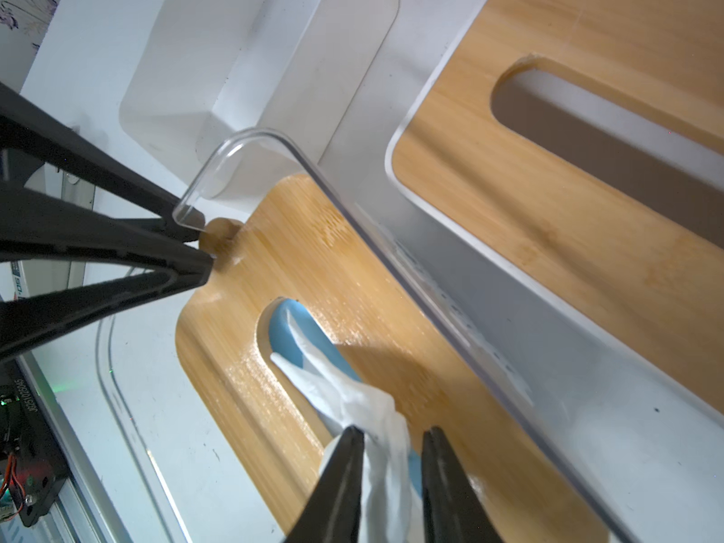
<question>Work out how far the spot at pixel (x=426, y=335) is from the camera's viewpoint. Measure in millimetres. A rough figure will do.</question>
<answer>The spot at pixel (x=426, y=335) sits about 107 millimeters away.</answer>
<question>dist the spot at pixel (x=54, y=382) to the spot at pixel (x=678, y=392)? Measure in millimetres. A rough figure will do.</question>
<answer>Roughly 493 millimeters.</answer>
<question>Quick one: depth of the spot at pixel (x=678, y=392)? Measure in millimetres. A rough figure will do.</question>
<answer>Approximately 94 millimeters.</answer>
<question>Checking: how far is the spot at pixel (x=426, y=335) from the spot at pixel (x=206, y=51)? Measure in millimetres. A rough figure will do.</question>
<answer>Approximately 271 millimeters.</answer>
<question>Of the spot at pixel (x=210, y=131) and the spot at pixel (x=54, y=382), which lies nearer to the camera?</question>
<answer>The spot at pixel (x=210, y=131) is the nearer one.</answer>
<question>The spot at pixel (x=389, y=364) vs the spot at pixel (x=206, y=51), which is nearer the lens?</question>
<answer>Pretty sure it's the spot at pixel (x=389, y=364).</answer>
